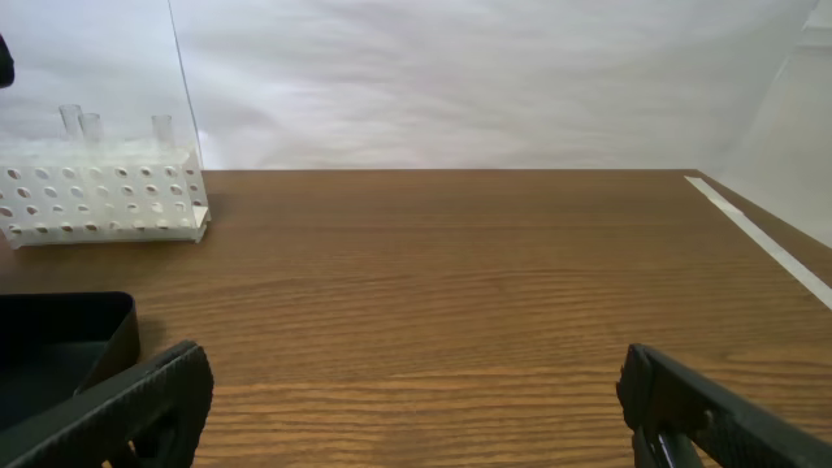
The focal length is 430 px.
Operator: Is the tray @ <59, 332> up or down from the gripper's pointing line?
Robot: down
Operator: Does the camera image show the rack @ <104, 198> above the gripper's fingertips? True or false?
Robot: true
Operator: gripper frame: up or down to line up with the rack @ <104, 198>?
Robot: down
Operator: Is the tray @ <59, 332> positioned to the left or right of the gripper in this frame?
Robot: left
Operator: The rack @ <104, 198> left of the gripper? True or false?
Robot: true
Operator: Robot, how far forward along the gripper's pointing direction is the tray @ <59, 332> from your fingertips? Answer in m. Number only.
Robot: 0.168
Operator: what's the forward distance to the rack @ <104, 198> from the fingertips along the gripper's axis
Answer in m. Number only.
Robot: 0.297
